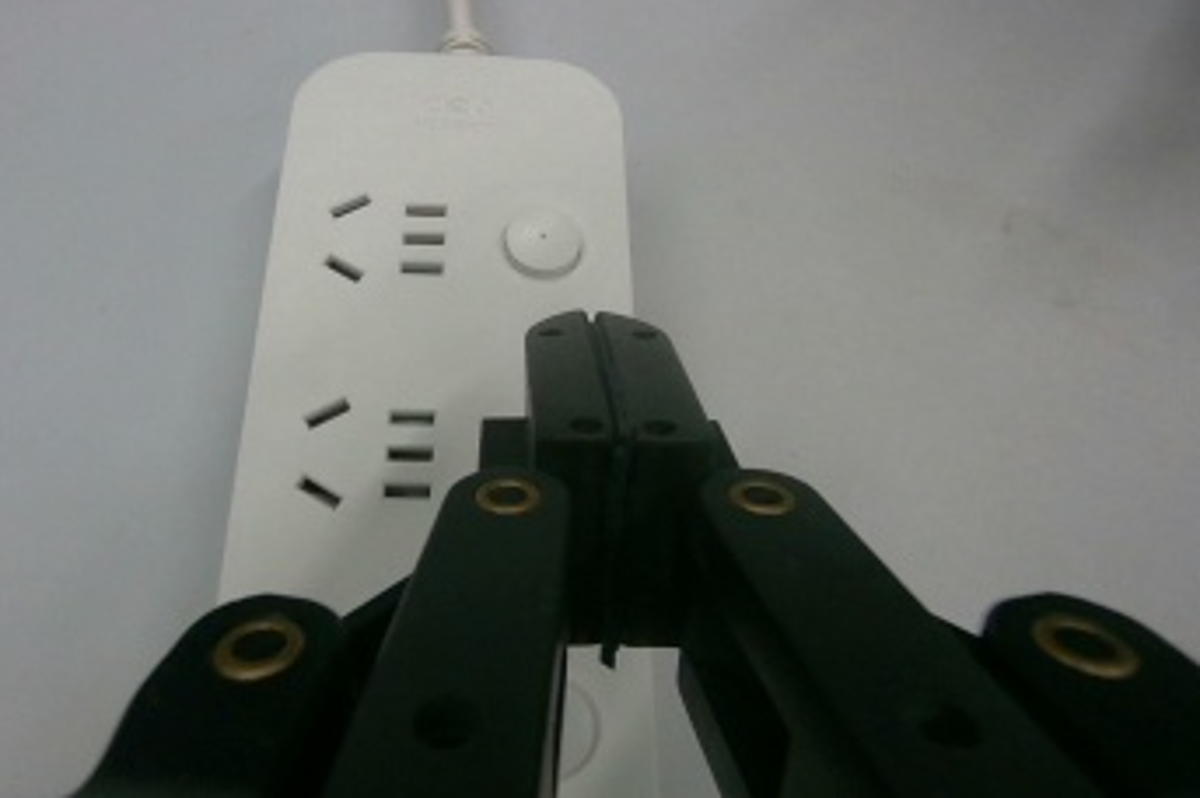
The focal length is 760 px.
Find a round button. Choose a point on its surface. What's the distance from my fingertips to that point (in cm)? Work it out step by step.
Where the fingertips would meet: at (606, 426), depth ~ 11.2 cm
Round button: at (540, 236), depth ~ 14.3 cm
Forward = object depth - fingertip depth = 14.3 - 11.2 = 3.1 cm
Right of the fingertips ~ -1.0 cm
Down from the fingertips ~ -3.5 cm
Straight-line distance = sqrt(forward**2 + right**2 + down**2) = sqrt(3.1**2 + (-1.0)**2 + (-3.5)**2) = 4.8 cm
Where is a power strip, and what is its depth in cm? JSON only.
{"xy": [449, 239], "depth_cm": 14.3}
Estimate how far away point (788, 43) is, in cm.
20.9
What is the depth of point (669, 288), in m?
0.178
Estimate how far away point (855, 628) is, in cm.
5.7
